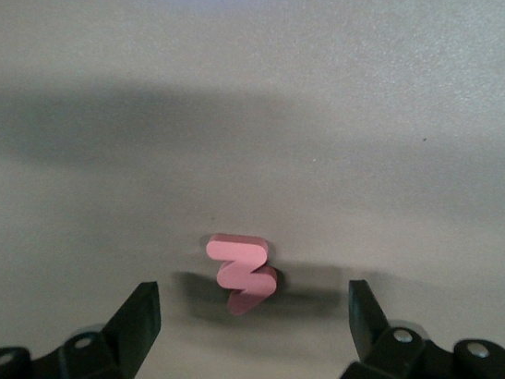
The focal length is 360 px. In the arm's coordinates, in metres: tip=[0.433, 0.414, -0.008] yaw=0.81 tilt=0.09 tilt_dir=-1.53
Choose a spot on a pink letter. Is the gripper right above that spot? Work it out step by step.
Pink letter: at (244, 253)
Going straight down, the gripper lands at: (254, 288)
Offset right in the picture ~ -0.003 m
Offset up in the picture ~ 0.022 m
Picture right, in the arm's axes = (cos(yaw), sin(yaw)) = (cos(0.81), sin(0.81)) = (0.689, 0.724)
Picture up, in the arm's axes = (-sin(yaw), cos(yaw)) = (-0.724, 0.689)
Move = offset right * picture right + offset up * picture up = -0.003 * (0.689, 0.724) + 0.022 * (-0.724, 0.689) = (-0.018, 0.013) m
Goal = tip + move = (0.433, 0.414) + (-0.018, 0.013) = (0.415, 0.427) m
Length of the move = sqrt((-0.018)**2 + 0.013**2) = 0.022 m
Lined up (within 0.02 m)? 0.022 >= 0.02, so no
